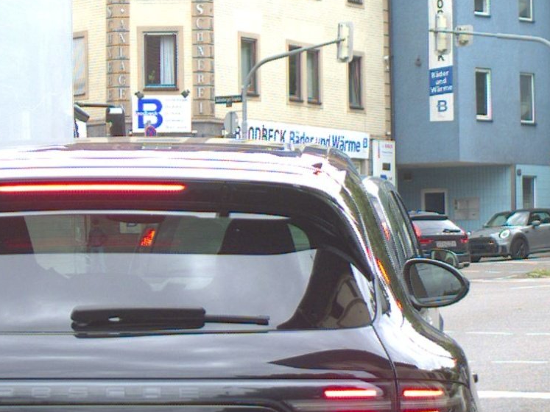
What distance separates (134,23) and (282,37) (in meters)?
4.93

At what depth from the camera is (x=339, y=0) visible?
246ft

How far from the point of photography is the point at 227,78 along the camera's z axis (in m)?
69.1

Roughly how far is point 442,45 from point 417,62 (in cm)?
97

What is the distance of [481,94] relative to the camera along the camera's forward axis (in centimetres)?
7813

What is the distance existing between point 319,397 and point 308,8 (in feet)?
222

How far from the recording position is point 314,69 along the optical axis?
77151 mm

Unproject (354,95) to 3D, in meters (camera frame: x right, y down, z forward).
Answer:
(2.37, -3.29, 75.59)

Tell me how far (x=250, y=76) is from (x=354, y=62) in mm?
6251

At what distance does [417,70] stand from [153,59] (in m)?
12.8

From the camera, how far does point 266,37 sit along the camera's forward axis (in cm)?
7109

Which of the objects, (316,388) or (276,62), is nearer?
(316,388)

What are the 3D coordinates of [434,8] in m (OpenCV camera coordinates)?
(4.94, -6.11, 78.92)

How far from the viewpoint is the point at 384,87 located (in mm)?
77524

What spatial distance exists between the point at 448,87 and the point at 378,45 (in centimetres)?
290

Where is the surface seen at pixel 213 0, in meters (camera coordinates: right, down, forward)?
(-1.67, -5.60, 69.16)

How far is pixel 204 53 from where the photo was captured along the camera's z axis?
227ft

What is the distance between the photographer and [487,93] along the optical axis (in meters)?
78.5

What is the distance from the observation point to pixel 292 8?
72.3 m
